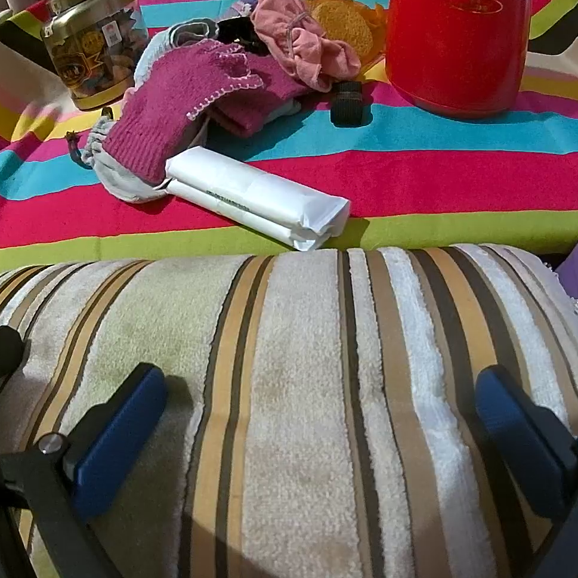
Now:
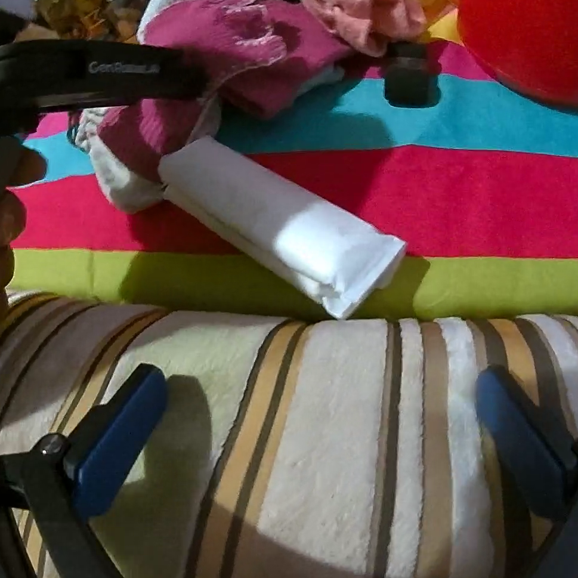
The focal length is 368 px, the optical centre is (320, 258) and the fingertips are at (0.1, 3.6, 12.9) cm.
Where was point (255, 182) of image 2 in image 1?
[241, 169]
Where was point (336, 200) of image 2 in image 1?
[299, 182]
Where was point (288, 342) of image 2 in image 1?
[256, 271]
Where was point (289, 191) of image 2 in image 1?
[265, 174]
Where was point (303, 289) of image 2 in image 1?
[278, 236]
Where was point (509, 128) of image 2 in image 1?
[424, 135]
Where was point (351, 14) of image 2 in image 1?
[307, 60]
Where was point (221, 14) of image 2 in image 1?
[214, 57]
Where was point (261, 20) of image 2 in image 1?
[243, 64]
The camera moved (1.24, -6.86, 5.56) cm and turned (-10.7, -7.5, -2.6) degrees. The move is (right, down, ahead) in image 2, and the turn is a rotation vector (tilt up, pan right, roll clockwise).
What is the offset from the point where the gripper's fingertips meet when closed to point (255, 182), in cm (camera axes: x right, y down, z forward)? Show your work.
In image 1: (241, 169)
Lens distortion: small
Without the rotation = (241, 169) rotated by (10.7, 7.5, 2.6) degrees = (293, 92)
Disparity in y = 92 - 182 = -90 px
Pixels from centre = 92 - 258 = -166 px
Depth = (focal length * move down - pixels from centre * move ahead) / disparity = (368 * (-6.86) - (-166) * 5.56) / (-90) = (-2524.48 - (-922.96)) / (-90) = -1601.52 / (-90) = 17.8 cm
Right of the camera = (x - centre x) * depth / focal length = (255 - 320) * 17.8 / 368 = -3.1 cm
Down from the camera = (y - centre y) * depth / focal length = (182 - 258) * 17.8 / 368 = -3.7 cm
From the fingertips = (right, down, depth) - fingertips = (-3.1, -3.7, 17.8) - (0.1, 3.6, 12.9) = (-3.2, -7.3, 4.9) cm
Between the fingers? no
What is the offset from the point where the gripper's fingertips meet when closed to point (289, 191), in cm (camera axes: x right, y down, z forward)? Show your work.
In image 1: (265, 174)
Lens distortion: small
Without the rotation = (265, 174) rotated by (10.7, 7.5, 2.6) degrees = (317, 97)
Disparity in y = 97 - 191 = -94 px
Pixels from centre = 97 - 258 = -161 px
Depth = (focal length * move down - pixels from centre * move ahead) / disparity = (368 * (-6.86) - (-161) * 5.56) / (-94) = (-2524.48 - (-895.16)) / (-94) = -1629.32 / (-94) = 17.3 cm
Right of the camera = (x - centre x) * depth / focal length = (289 - 320) * 17.3 / 368 = -1.5 cm
Down from the camera = (y - centre y) * depth / focal length = (191 - 258) * 17.3 / 368 = -3.1 cm
From the fingertips = (right, down, depth) - fingertips = (-1.5, -3.1, 17.3) - (0.1, 3.6, 12.9) = (-1.6, -6.7, 4.4) cm
Between the fingers? no
